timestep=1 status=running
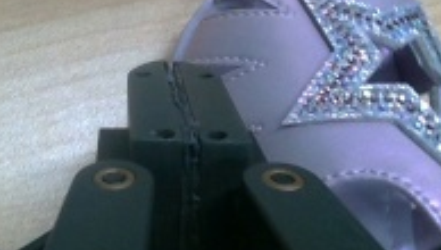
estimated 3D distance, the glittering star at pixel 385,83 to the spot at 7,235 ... 8.6 centimeters
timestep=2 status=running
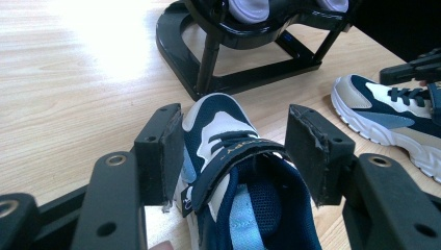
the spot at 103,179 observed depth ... 6.4 centimeters
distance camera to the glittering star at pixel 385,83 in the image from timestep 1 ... 9.9 centimeters
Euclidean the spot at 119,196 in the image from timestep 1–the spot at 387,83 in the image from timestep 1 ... 5.7 centimeters
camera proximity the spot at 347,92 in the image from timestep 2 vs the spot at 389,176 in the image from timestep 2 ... the spot at 389,176 in the image from timestep 2
